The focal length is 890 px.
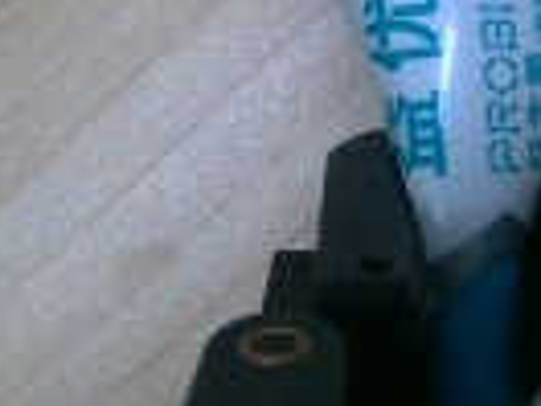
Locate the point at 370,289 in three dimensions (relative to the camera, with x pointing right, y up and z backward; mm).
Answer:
(9, -7, -75)

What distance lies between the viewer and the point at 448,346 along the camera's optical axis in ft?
0.279

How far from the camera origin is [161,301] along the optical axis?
12.4 cm

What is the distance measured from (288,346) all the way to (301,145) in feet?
0.161

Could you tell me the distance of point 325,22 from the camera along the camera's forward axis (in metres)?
0.116

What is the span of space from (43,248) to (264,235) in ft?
0.101

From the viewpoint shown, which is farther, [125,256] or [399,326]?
[125,256]

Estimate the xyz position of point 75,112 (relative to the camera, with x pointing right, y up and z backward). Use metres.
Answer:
(-0.026, 0.012, -0.124)

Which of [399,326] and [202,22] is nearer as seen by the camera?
[399,326]

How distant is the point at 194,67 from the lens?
4.72 inches

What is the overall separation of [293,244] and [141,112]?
27mm

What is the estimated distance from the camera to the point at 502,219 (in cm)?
8.5

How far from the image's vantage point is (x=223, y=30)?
0.389ft

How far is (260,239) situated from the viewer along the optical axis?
121 mm

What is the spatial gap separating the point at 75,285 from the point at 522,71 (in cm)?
7.1

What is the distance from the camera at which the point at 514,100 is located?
8.2 centimetres

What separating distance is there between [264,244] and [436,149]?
42mm

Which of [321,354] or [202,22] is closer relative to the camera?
[321,354]

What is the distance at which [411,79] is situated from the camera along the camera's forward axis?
0.082m

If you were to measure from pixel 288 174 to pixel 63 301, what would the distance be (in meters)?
0.036

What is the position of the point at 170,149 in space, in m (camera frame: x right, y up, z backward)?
(-0.013, 0.007, -0.122)
